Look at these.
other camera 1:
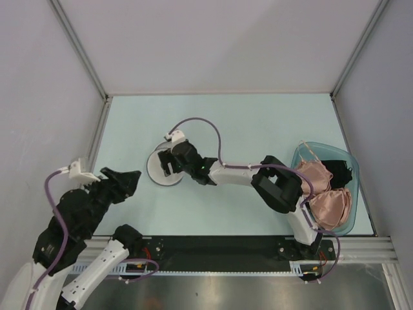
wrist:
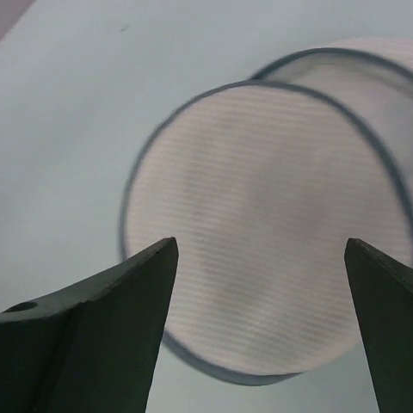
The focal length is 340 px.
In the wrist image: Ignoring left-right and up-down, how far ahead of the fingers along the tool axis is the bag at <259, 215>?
Something like 2.8 centimeters.

